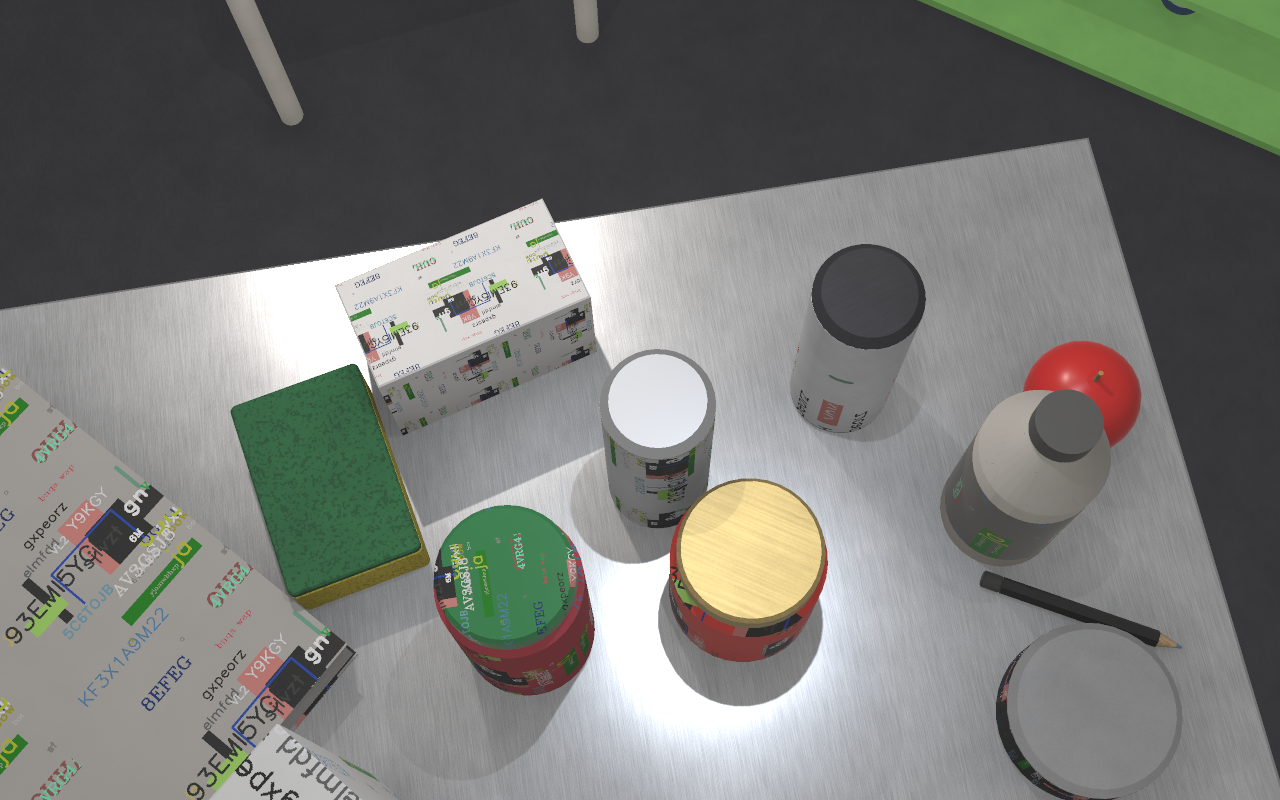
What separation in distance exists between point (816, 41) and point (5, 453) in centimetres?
132.7

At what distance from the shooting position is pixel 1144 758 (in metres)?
0.735

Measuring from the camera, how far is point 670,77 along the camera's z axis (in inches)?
74.60

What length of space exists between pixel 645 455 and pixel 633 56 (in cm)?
129.9

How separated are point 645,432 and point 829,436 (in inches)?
6.73

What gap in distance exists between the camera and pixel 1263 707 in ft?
5.365

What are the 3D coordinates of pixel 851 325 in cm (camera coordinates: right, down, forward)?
(9.7, -3.4, 70.4)

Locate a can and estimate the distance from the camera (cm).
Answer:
(1089, 713), 74.3 cm

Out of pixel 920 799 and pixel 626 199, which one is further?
pixel 626 199

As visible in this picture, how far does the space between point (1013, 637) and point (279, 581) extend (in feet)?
1.258

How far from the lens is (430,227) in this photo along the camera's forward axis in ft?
6.011

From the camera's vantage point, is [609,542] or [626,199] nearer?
[609,542]

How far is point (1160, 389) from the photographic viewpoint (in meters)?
0.833

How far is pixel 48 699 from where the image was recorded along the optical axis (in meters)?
0.757

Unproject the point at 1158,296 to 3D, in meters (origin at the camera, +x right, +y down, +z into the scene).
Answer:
(0.606, -0.121, 1.791)

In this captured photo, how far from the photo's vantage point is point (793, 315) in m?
0.850

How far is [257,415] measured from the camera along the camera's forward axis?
0.794 meters

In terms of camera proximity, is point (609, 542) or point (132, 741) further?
point (609, 542)
